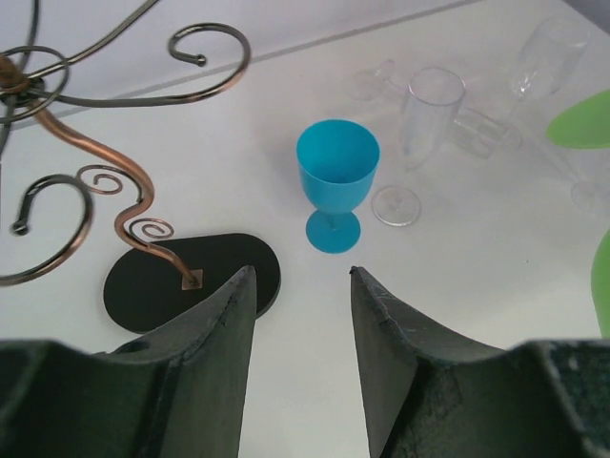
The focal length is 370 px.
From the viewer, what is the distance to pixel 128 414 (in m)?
0.050

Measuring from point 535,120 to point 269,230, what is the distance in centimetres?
47.2

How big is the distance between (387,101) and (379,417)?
2.021ft

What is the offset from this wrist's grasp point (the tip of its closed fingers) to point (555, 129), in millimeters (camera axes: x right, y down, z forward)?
(139, -74, 54)

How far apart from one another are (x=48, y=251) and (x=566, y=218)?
723mm

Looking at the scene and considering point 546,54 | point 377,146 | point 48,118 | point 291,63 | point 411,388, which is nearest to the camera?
point 411,388

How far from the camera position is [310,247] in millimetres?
501

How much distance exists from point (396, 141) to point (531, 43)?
21.2 cm

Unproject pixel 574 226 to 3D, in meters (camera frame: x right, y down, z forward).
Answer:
(0.367, -0.004, 0.506)

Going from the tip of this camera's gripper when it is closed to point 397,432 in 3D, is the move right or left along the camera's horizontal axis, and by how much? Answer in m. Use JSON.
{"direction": "right", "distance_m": 0.021}

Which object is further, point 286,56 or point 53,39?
point 286,56

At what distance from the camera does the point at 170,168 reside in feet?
1.885

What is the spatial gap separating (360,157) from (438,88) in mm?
102

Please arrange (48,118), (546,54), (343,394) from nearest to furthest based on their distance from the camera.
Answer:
(48,118)
(343,394)
(546,54)

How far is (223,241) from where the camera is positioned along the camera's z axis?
489mm

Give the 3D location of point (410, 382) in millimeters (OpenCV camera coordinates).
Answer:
(18, 27, 64)

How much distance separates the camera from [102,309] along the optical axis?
465mm

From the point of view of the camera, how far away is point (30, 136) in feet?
2.026

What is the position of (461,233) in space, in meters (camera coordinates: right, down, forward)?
(0.211, 0.005, 0.506)

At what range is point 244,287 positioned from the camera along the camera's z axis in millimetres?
120

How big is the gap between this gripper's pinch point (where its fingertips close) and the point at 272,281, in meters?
0.318

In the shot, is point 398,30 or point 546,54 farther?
point 398,30

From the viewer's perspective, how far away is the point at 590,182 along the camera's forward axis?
541 millimetres

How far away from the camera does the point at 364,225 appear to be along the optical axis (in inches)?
20.33

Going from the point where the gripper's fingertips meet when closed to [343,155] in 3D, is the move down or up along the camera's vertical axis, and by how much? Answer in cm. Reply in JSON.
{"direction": "up", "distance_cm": 10.2}

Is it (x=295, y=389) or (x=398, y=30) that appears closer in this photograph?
(x=295, y=389)

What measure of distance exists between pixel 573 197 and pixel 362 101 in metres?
0.354
